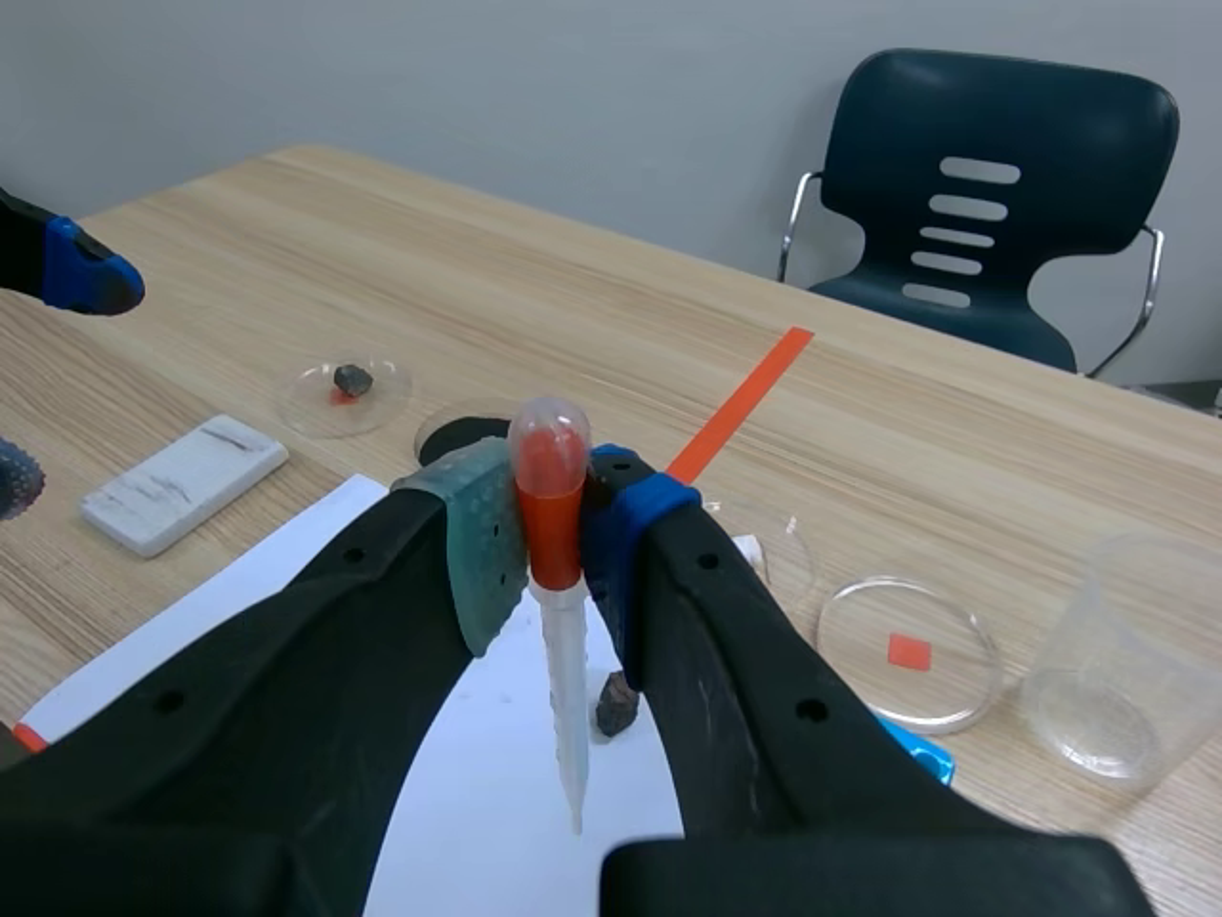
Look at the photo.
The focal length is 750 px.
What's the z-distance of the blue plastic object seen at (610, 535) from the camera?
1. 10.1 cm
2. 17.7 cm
1. 10.1 cm
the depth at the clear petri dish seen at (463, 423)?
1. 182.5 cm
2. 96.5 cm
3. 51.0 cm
3. 51.0 cm
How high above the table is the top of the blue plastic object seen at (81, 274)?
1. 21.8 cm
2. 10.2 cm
1. 21.8 cm
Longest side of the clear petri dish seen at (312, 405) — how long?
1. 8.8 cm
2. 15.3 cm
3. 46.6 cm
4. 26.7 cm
1. 8.8 cm
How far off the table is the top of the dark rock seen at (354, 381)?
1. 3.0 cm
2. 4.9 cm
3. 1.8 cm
3. 1.8 cm
